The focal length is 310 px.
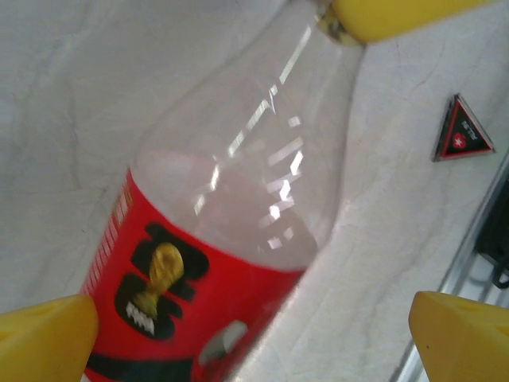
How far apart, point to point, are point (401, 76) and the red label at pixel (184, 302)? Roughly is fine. approx 29 cm
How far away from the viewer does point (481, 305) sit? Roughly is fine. Looks like 8 cm.
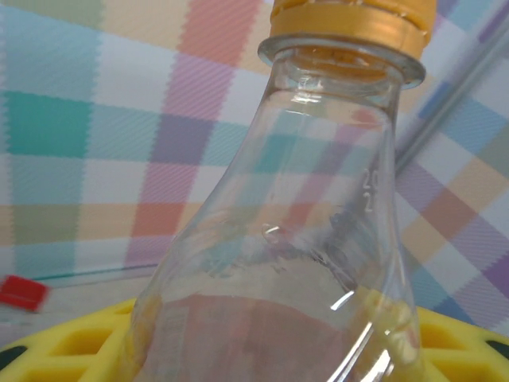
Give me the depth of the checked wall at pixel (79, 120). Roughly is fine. 40 cm from the camera.
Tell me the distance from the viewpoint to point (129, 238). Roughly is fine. Looks like 58 cm.
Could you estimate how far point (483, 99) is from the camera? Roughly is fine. Roughly 65 cm.
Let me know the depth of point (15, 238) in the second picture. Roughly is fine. Looks like 48 cm.
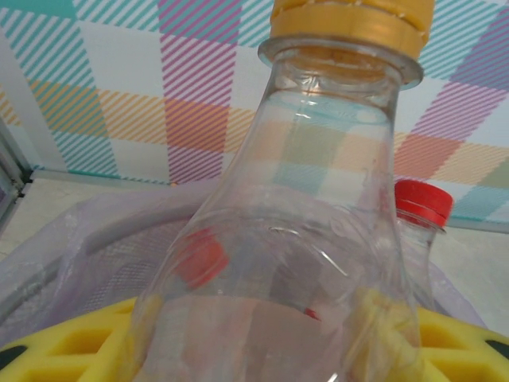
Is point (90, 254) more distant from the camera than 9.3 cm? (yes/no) Yes.
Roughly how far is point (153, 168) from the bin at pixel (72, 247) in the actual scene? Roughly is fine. ~38 cm
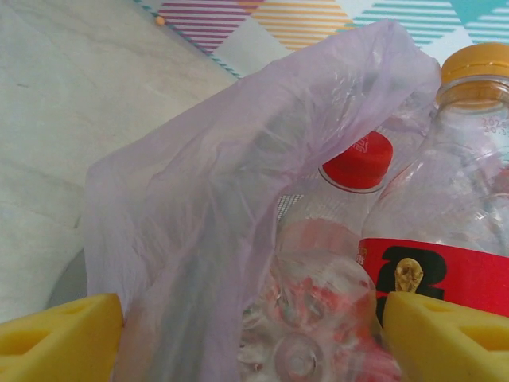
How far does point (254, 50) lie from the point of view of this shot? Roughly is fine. That's 43 cm.
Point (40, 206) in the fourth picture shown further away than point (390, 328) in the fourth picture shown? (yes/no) Yes.
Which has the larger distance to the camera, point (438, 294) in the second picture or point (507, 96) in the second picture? Point (438, 294) in the second picture sits farther back.
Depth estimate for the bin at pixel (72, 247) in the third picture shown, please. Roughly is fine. Close to 16 cm.
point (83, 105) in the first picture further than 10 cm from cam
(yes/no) Yes.
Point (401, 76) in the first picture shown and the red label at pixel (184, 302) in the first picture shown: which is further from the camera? Point (401, 76) in the first picture shown sits farther back.
